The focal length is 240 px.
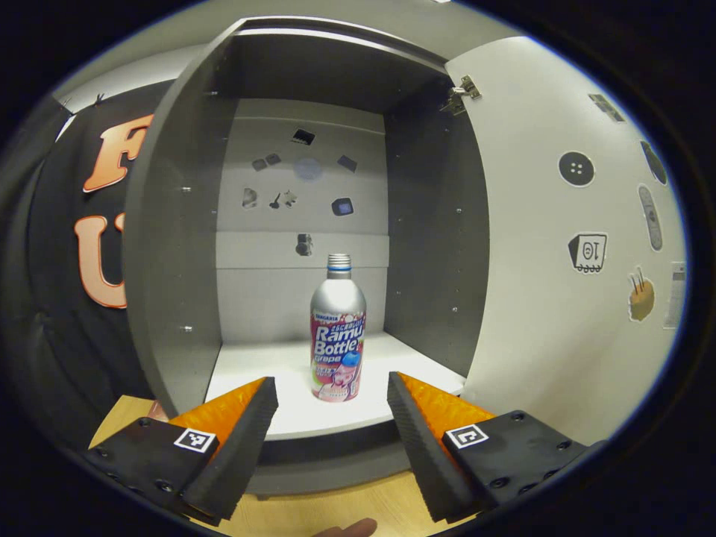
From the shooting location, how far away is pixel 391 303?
19.79 inches

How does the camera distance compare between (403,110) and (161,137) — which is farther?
(403,110)

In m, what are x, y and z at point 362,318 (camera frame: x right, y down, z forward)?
(0.006, 0.060, 0.245)

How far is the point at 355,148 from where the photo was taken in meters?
0.479

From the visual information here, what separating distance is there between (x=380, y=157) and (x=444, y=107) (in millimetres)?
226

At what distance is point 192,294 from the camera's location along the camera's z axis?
229mm

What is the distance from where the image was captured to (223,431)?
6.9 centimetres

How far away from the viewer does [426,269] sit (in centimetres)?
40.1

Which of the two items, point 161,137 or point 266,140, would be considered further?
point 266,140

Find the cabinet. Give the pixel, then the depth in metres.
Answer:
(180, 246), 0.191 metres

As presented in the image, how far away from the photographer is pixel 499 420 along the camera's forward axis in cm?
7.1

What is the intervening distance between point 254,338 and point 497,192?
491 millimetres

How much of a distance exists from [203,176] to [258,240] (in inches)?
7.22

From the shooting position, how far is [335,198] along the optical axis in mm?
469

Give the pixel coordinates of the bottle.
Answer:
(338,335)

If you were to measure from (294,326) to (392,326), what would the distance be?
20.7cm

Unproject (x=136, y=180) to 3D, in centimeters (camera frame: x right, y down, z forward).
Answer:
(-14.3, -6.9, 9.6)

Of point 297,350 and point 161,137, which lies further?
point 297,350

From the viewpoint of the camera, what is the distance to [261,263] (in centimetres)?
41.8

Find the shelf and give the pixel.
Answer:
(254, 373)
